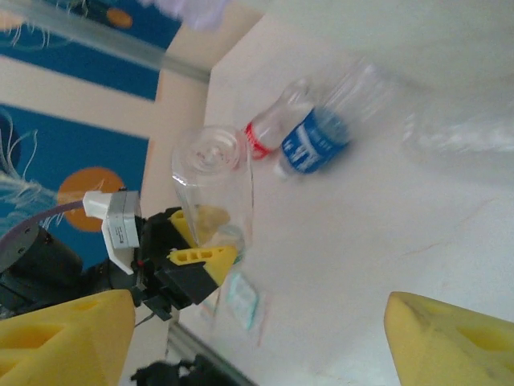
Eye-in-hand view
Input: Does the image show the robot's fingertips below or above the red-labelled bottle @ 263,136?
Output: Below.
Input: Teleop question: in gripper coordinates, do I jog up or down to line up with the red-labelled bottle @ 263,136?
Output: Down.
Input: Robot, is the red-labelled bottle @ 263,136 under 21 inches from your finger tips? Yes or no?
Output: Yes.
